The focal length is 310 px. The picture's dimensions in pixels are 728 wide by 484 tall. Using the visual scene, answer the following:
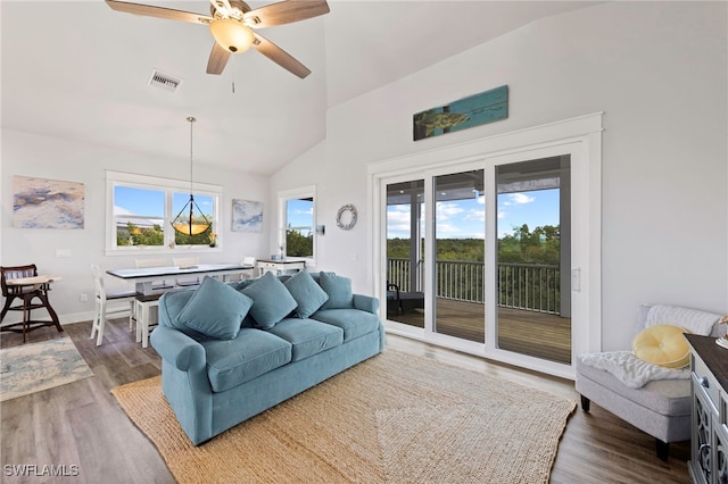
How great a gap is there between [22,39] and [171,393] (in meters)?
3.76

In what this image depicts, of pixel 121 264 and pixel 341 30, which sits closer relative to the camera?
pixel 341 30

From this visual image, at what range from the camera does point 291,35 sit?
140 inches

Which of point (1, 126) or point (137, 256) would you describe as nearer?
point (1, 126)

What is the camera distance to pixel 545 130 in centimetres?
297

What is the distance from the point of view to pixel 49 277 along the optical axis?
158 inches

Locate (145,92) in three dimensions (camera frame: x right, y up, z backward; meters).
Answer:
(-2.81, 1.92, -3.94)

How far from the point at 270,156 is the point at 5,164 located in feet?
12.2

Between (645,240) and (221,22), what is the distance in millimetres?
3667

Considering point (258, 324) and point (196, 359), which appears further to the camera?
point (258, 324)

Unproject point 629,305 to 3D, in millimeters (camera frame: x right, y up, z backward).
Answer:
(2258, -537, -2609)

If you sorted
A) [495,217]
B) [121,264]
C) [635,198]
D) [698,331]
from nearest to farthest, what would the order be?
[698,331]
[635,198]
[495,217]
[121,264]

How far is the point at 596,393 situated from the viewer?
2.18 meters

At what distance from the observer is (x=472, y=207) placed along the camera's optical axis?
3635 millimetres

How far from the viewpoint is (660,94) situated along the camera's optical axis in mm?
2467

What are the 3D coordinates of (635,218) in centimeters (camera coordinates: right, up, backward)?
(228, 20, -258)

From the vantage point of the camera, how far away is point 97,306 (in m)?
3.99

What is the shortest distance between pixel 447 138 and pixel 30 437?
443 centimetres

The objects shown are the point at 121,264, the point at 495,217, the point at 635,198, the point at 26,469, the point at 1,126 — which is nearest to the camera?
the point at 26,469

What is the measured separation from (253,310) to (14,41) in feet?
11.8

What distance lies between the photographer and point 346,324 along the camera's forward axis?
3.02 meters

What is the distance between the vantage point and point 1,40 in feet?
9.86

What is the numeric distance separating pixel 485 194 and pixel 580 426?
224 centimetres
